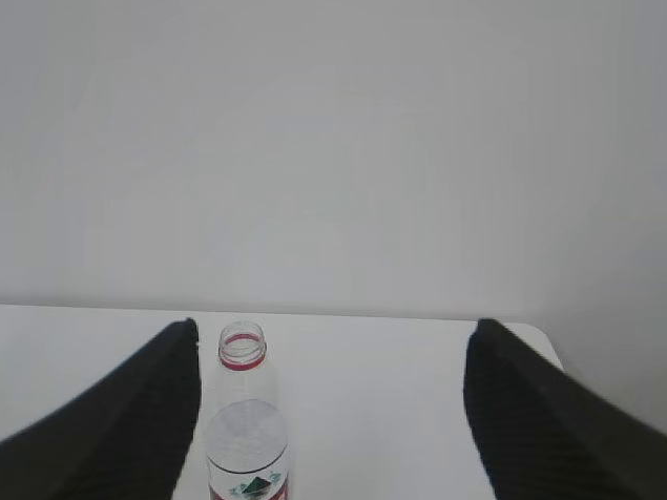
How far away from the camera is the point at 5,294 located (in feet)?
2.35

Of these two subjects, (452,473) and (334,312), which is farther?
(334,312)

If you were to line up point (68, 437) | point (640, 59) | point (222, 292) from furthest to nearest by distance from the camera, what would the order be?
point (222, 292) → point (640, 59) → point (68, 437)

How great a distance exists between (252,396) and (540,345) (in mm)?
453

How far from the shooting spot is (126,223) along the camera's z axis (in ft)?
2.12

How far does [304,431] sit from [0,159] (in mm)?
460

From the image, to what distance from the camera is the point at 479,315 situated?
729mm

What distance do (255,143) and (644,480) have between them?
54.7 centimetres

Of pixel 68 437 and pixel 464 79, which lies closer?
pixel 68 437

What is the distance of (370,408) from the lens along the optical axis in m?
0.58

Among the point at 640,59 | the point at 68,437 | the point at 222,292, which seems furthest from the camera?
the point at 222,292

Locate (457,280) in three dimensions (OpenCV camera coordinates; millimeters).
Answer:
(166, 41, 692)

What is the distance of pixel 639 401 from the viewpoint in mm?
826

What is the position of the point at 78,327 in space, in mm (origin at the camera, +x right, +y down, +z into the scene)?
(-325, 98, 666)

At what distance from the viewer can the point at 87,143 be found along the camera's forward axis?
22.80 inches

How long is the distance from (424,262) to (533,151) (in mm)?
190

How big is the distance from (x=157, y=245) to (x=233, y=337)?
354 mm

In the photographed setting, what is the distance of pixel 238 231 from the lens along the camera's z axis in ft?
2.13

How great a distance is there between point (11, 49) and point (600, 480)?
62.3cm

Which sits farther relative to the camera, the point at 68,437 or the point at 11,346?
the point at 11,346

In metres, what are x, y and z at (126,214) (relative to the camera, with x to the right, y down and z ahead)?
(-0.255, -0.044, 0.637)

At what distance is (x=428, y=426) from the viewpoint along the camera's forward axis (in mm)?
564

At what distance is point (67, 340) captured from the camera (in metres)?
0.65
